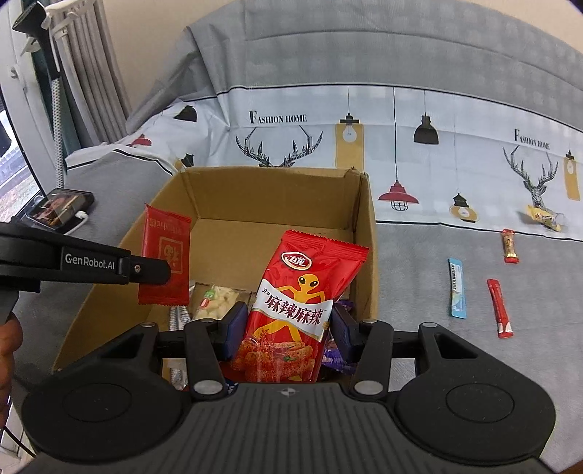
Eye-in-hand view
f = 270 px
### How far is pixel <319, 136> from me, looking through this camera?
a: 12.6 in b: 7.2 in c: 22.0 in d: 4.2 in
c

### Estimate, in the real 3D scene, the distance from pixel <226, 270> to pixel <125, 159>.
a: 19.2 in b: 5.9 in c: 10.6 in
c

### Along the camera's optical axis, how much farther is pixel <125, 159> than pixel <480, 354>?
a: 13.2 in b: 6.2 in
a

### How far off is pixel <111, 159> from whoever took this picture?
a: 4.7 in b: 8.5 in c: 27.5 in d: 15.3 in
d

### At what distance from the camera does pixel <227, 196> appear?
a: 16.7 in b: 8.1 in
a

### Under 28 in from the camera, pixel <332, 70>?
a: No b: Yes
b

